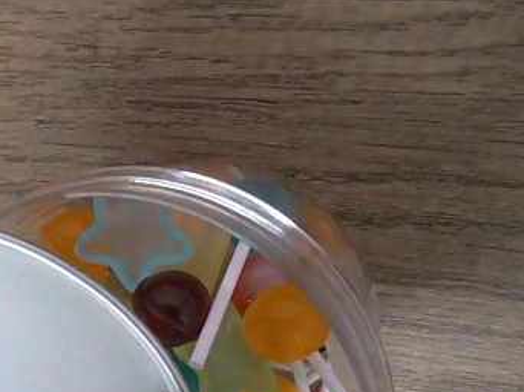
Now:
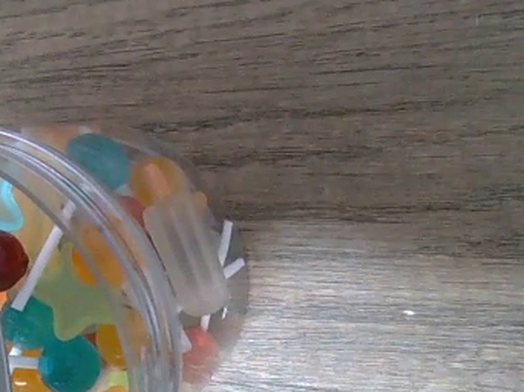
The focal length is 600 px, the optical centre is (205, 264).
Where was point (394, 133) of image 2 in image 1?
out of view
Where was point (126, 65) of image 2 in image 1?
[274, 102]
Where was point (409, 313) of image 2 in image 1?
out of view
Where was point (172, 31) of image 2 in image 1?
[334, 73]
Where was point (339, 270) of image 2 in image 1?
[482, 347]
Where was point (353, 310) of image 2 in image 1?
[490, 389]
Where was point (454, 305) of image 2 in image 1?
out of view
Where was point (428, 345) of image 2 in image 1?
out of view
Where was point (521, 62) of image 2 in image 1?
out of view
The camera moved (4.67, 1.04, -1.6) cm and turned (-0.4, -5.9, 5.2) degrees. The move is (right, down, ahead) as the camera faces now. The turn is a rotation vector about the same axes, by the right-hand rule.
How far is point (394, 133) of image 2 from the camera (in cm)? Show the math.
Same point in image 1: out of view, so can't triangulate
Depth ≈ 13.5 cm
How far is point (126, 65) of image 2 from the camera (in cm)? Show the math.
Same point in image 1: (274, 102)
Lens distortion: small
Without the rotation = (274, 102) rotated by (0.4, 5.9, -5.2) degrees = (322, 86)
Disparity in x = 322 - 126 = 196 px
Pixels from centre = 322 - 205 = 117 px
Depth = (focal length · move right - pixels from centre · move ahead) / disparity = (600 · 4.67 - 117 · (-1.6)) / 196 = (2802 - (-187.2)) / 196 = 2989.2 / 196 = 15.3 cm
